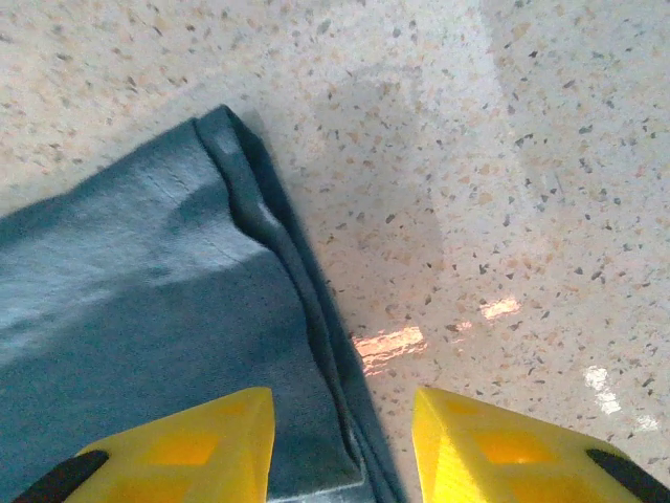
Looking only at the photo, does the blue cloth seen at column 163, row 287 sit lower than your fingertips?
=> No.
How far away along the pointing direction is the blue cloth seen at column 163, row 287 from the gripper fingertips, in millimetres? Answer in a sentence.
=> The forward offset of the blue cloth seen at column 163, row 287 from the gripper's fingertips along the gripper's axis is 52 millimetres.
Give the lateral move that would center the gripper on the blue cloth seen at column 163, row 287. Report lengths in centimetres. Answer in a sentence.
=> The left-right offset of the blue cloth seen at column 163, row 287 with respect to the end effector is 6.1 centimetres left.
